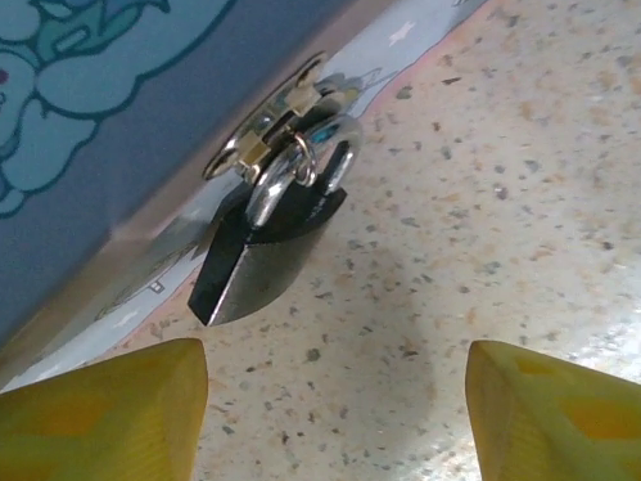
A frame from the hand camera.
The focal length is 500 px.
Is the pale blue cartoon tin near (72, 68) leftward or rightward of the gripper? left
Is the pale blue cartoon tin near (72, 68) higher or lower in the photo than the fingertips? higher
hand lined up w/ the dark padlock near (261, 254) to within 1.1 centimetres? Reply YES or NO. NO
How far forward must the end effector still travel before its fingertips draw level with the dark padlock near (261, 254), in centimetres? 1.1
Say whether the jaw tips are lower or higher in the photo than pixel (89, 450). higher
